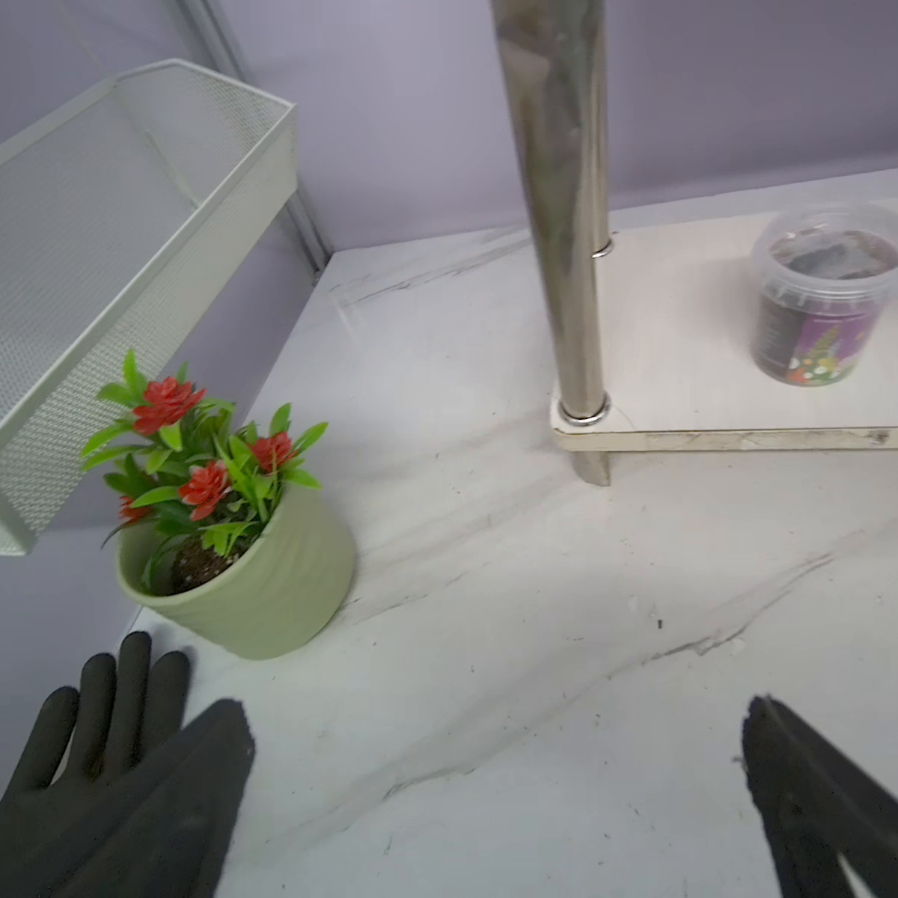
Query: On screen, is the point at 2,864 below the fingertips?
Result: Yes.
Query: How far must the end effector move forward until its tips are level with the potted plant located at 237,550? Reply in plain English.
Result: Looks like 14.6 cm.
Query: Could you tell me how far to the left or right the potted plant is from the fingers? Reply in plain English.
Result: It comes to 13.6 cm to the left.
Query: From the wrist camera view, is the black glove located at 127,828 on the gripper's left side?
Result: Yes
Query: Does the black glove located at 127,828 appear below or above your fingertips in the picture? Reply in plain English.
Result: In the picture, the black glove located at 127,828 is below the fingertips.
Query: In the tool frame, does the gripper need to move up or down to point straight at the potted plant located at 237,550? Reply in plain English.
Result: It's down in the gripper's frame.
